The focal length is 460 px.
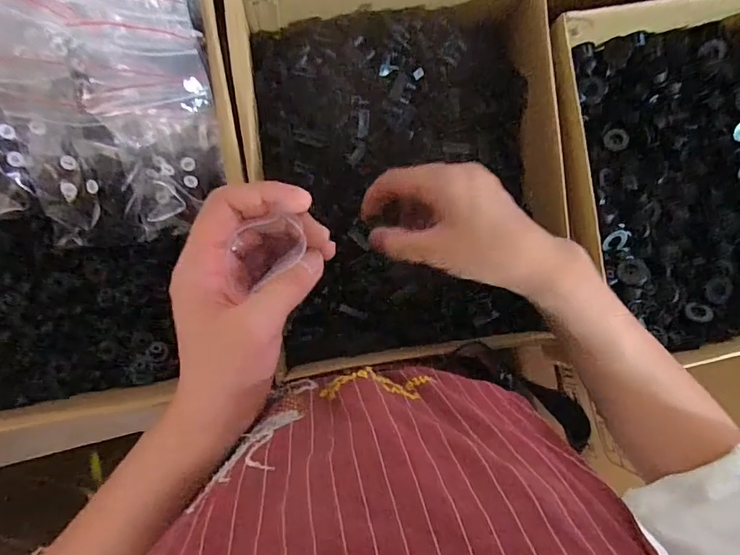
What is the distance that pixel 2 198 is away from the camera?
36.0 cm

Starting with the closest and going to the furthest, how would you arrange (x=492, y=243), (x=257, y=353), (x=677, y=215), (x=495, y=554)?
(x=495, y=554) → (x=257, y=353) → (x=492, y=243) → (x=677, y=215)

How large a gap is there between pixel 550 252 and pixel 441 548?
0.660 ft

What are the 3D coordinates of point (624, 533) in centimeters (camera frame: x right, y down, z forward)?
(10.0, 10.0, 16.9)

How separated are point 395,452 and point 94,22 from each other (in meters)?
0.334

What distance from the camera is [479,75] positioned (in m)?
0.420

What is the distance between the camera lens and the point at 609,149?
0.451 m

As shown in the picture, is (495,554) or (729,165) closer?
(495,554)

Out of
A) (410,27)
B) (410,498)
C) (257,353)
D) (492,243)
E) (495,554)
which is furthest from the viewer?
(410,27)

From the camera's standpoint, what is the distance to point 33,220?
0.379 metres

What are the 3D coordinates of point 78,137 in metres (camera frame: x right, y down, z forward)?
(-0.218, -0.104, 0.362)

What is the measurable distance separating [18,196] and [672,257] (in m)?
0.562

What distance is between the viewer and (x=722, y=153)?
434mm

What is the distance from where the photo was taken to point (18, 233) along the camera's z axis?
377 millimetres

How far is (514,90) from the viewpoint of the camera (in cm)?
42.1

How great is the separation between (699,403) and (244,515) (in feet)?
1.020

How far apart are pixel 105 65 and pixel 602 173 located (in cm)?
42.8

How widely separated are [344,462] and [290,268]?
0.109 m

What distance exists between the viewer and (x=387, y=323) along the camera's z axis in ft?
1.303

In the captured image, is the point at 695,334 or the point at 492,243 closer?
the point at 492,243

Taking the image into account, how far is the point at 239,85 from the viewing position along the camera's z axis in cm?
35.0

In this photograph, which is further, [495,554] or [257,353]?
[257,353]

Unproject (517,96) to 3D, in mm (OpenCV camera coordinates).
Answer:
(134, -162, 421)
